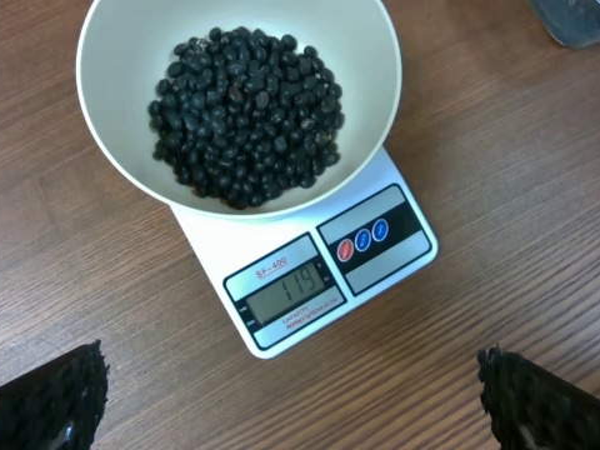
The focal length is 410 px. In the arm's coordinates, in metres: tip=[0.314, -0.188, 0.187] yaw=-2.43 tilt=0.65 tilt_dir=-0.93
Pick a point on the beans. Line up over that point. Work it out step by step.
Beans: at (249, 115)
Going straight down, the gripper lands at: (287, 325)
Offset right in the picture ≈ -0.027 m
Offset up in the picture ≈ 0.131 m
Picture right, in the arm's axes = (cos(yaw), sin(yaw)) = (cos(-2.43), sin(-2.43)) = (-0.757, -0.653)
Picture up, in the arm's axes = (-sin(yaw), cos(yaw)) = (0.653, -0.757)
Move = offset right × picture right + offset up × picture up = -0.027 × (-0.757, -0.653) + 0.131 × (0.653, -0.757) = (0.106, -0.082) m
New position = tip + move = (0.314, -0.188) + (0.106, -0.082) = (0.420, -0.270) m
Distance to move = √(0.106² + (-0.082)²) = 0.134 m
Lined up to begin with (within 0.02 m)? 0.134 ≥ 0.02, so no
